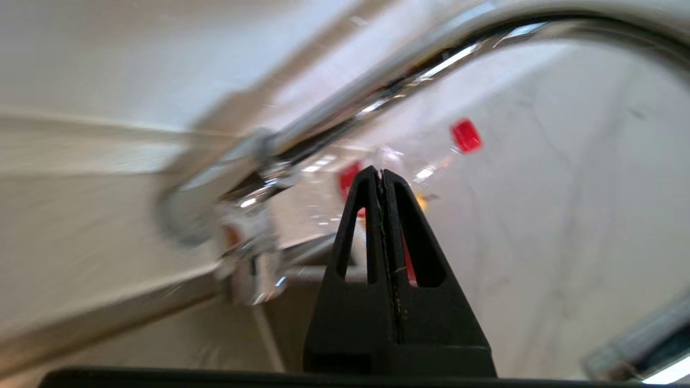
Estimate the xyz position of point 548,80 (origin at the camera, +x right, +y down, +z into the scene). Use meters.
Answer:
(0.275, -0.156, 0.469)

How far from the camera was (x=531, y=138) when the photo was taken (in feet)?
1.591

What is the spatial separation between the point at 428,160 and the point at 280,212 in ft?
0.570

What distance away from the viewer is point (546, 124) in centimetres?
47.4

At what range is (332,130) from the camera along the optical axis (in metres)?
0.203

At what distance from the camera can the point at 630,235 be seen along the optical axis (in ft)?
1.432

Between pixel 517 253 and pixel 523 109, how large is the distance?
0.207 meters

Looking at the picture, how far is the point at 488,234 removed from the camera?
1.716 ft

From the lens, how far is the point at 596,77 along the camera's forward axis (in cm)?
44.1

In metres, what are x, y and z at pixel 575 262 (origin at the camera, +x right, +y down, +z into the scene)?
(0.312, 0.093, 0.468)

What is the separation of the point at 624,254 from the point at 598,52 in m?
0.262

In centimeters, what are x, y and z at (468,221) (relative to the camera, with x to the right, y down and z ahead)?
(18.8, 4.2, 53.6)

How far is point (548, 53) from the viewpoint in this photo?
46.7cm

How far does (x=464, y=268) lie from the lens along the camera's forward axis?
545 mm

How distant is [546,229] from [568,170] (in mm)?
86

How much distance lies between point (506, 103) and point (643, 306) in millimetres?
316

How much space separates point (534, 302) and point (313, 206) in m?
0.352

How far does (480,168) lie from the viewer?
522mm
